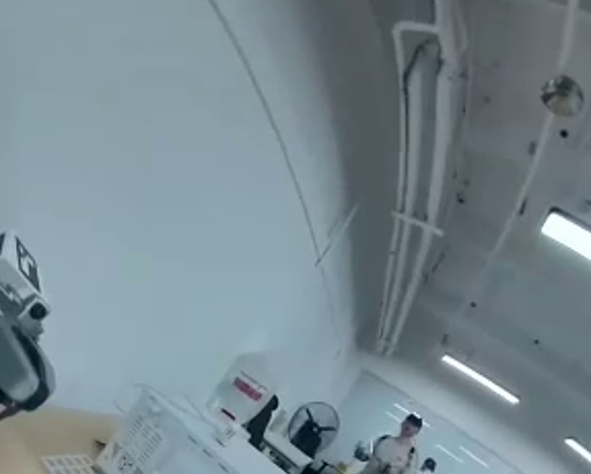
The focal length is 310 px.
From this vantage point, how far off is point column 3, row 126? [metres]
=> 0.530
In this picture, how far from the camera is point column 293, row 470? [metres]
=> 2.682
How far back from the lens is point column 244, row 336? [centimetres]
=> 185.2
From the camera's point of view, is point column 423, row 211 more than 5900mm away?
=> no
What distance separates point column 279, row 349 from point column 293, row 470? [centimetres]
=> 145.4
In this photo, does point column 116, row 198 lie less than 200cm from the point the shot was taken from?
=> yes
